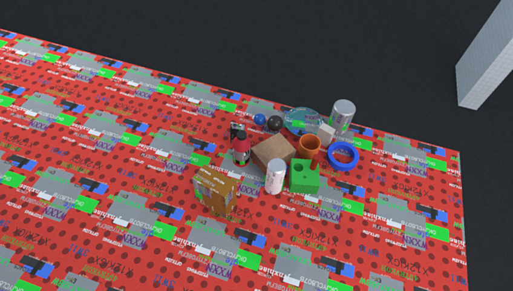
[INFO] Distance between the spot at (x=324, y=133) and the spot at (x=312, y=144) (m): 0.058
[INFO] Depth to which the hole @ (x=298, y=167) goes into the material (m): 0.020
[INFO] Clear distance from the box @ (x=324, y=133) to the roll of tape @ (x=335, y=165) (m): 0.009
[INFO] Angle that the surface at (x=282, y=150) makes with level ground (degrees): 0
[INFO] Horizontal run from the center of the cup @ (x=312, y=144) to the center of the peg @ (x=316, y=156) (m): 0.094
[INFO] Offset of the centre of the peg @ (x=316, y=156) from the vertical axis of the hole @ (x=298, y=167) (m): 0.045
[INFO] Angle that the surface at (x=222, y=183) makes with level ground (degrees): 0
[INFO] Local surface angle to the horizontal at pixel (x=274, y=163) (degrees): 0
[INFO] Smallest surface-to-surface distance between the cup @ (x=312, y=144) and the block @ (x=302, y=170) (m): 0.030
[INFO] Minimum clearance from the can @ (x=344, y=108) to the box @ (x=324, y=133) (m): 0.039
